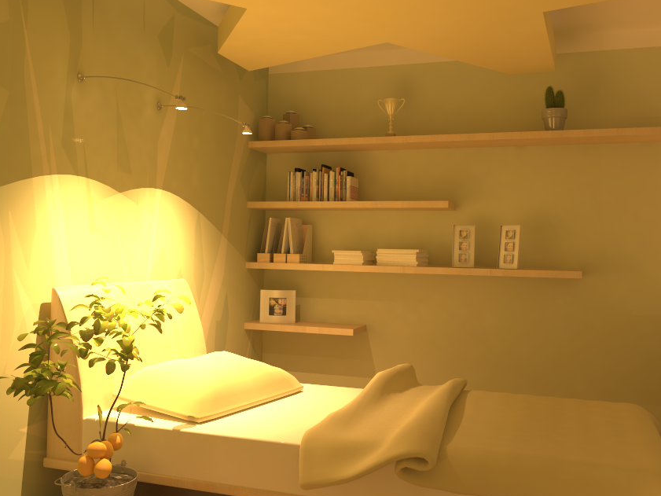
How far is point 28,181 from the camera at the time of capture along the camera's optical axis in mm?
2730

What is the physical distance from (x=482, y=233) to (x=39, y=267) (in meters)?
2.67

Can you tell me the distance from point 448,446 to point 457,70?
9.32ft

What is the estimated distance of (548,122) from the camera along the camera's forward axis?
4.07 metres

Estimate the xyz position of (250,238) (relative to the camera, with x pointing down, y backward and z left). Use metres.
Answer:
(-0.06, -4.66, 0.54)

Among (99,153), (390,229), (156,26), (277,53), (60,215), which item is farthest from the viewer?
(390,229)

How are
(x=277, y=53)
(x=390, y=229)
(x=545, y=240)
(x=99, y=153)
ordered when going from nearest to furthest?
(x=99, y=153), (x=277, y=53), (x=545, y=240), (x=390, y=229)

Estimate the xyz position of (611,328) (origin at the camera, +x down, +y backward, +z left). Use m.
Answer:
(0.48, -4.16, -1.67)

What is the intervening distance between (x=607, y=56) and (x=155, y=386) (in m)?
3.21

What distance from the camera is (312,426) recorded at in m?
2.69

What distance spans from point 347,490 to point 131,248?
5.43 feet

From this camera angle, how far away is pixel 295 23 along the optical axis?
3333 mm

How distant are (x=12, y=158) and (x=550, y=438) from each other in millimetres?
2231

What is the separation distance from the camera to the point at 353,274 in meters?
4.68

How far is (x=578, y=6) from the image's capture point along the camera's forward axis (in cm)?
374

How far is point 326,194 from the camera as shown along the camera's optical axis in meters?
4.49

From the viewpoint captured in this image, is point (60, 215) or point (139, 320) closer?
point (60, 215)

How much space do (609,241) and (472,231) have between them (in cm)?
80

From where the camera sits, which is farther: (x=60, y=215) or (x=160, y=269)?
(x=160, y=269)

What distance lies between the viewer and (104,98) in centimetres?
316

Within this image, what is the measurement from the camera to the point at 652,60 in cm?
410

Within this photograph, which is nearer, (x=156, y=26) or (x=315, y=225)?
(x=156, y=26)

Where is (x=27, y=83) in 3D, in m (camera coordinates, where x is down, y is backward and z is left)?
(-0.64, -2.71, 1.19)
